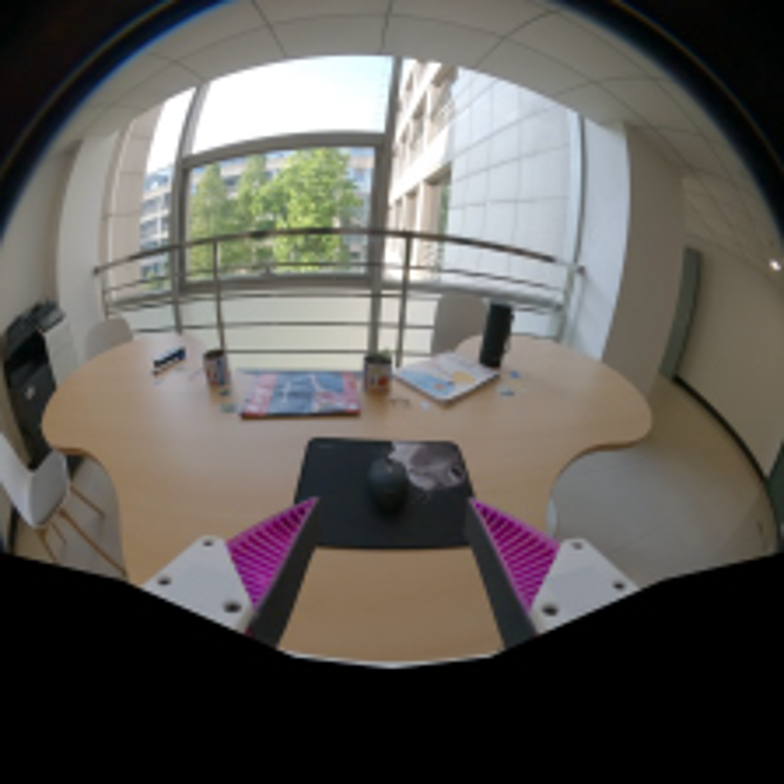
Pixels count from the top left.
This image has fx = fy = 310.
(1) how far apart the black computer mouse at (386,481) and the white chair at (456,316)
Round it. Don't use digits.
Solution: One hundred thirty-six centimetres.
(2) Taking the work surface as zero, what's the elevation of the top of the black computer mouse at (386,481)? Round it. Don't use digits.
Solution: Four centimetres.
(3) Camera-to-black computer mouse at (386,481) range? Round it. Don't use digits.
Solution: Forty-six centimetres.
